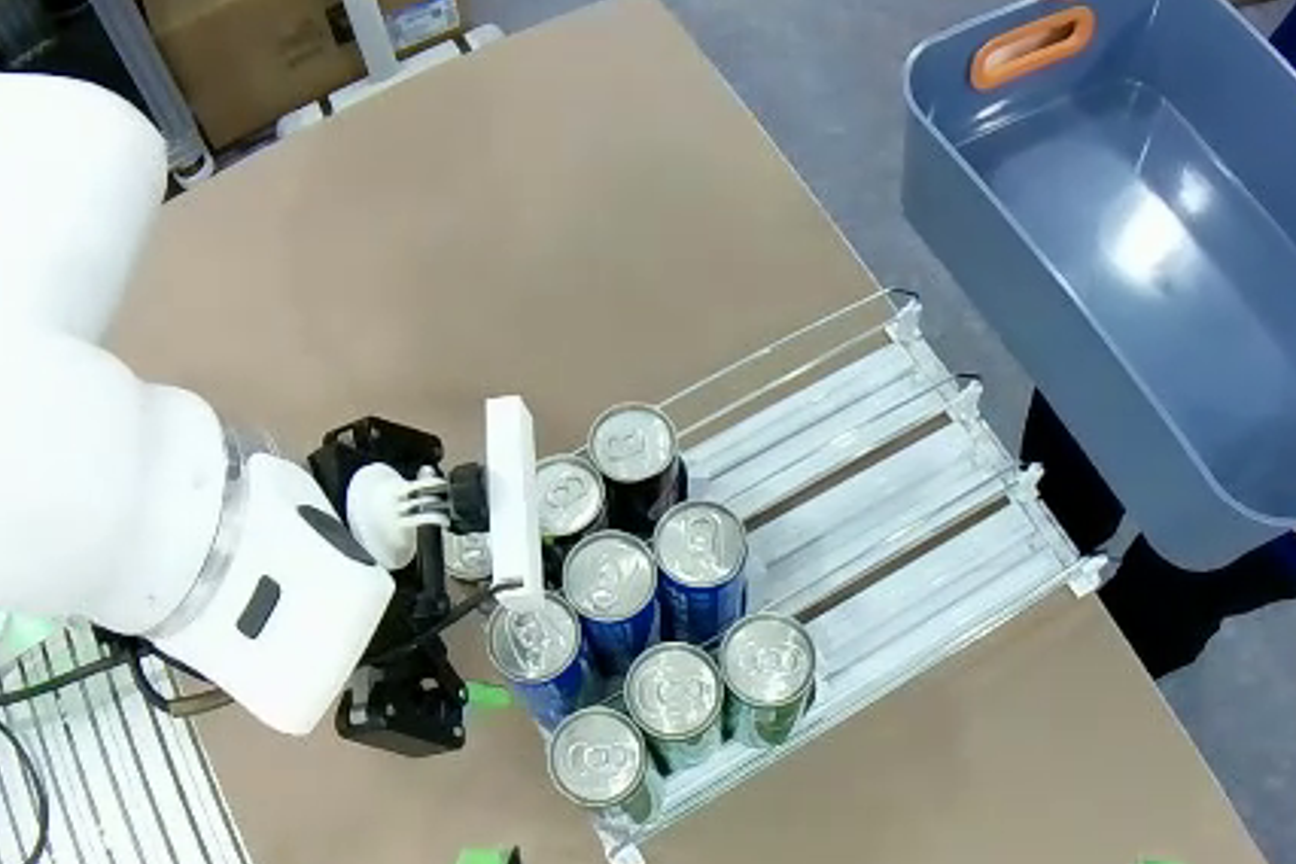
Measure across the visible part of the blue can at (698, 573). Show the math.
Actual size ≈ 4.4 cm
Opposite edges: (661, 573), (743, 573)
Size in pixels = 743 − 661 = 82 px
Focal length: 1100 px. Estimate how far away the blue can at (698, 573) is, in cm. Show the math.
Distance = focal length × actual size ÷ size in pixels = 1100 × 4.4 ÷ 82 = 59.0 cm
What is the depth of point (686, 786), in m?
0.69
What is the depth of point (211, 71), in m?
1.67
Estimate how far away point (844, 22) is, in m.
2.02
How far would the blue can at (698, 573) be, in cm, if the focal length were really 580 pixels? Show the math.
Distance = focal length × actual size ÷ size in pixels = 580 × 4.4 ÷ 82 = 31.1 cm
